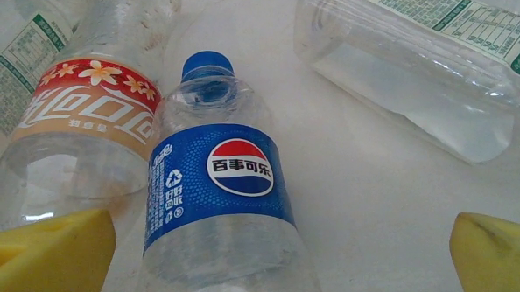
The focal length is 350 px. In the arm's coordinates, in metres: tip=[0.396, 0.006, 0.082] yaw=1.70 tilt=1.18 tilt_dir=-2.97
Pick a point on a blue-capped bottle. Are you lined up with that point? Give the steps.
Blue-capped bottle: pixel (223, 193)
Spot straight below the gripper: (290, 256)
Offset right in the image ≈ -0.022 m
Offset up in the image ≈ 0.018 m
Image right, in the arm's axes = (cos(yaw), sin(yaw)) = (cos(1.70), sin(1.70)) = (-0.129, 0.992)
Image up, in the arm's axes = (-sin(yaw), cos(yaw)) = (-0.992, -0.129)
Move = offset right × image right + offset up × image up = -0.022 × (-0.129, 0.992) + 0.018 × (-0.992, -0.129) = (-0.015, -0.024) m
Goal = tip + move = (0.396, 0.006) + (-0.015, -0.024) = (0.381, -0.018) m
Length of the move = √((-0.015)² + (-0.024)²) = 0.028 m
Lined up (within 0.02 m)? 0.028 ≥ 0.02, so no
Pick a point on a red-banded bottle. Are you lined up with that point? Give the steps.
Red-banded bottle: pixel (92, 114)
Spot straight below the gripper: (290, 256)
Offset right in the image ≈ -0.083 m
Offset up in the image ≈ 0.056 m
Image right, in the arm's axes = (cos(yaw), sin(yaw)) = (cos(1.70), sin(1.70)) = (-0.129, 0.992)
Image up, in the arm's axes = (-sin(yaw), cos(yaw)) = (-0.992, -0.129)
Move = offset right × image right + offset up × image up = -0.083 × (-0.129, 0.992) + 0.056 × (-0.992, -0.129) = (-0.045, -0.090) m
Goal = tip + move = (0.396, 0.006) + (-0.045, -0.090) = (0.351, -0.084) m
Length of the move = √((-0.045)² + (-0.090)²) = 0.101 m
Lined up (within 0.02 m)? 0.101 ≥ 0.02, so no
